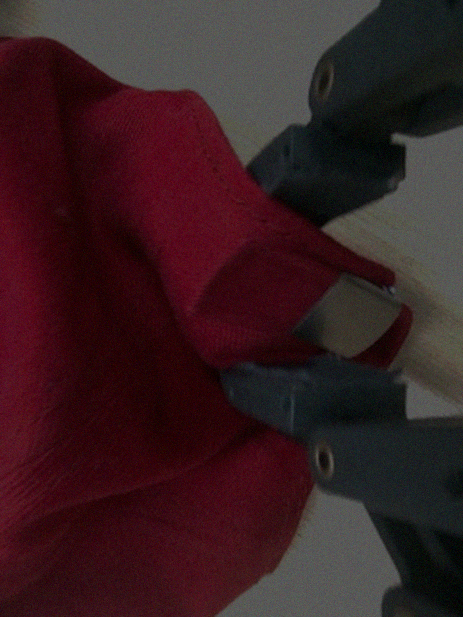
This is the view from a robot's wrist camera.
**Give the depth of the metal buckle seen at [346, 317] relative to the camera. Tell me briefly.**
Close to 8.6 cm.

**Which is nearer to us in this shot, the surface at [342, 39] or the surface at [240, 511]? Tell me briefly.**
The surface at [342, 39] is closer to the camera.

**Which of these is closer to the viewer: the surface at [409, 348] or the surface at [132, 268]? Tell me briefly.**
That would be the surface at [132, 268].

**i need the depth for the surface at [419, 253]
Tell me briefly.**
It's roughly 12.0 cm from the lens.

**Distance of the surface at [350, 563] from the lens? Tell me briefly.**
I'd estimate 11.7 cm.

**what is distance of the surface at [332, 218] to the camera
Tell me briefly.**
Approximately 9.0 cm.

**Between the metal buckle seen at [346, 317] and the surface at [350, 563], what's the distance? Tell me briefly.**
Best guess: 8.0 cm.

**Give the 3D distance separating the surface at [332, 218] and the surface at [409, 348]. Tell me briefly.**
5.0 cm

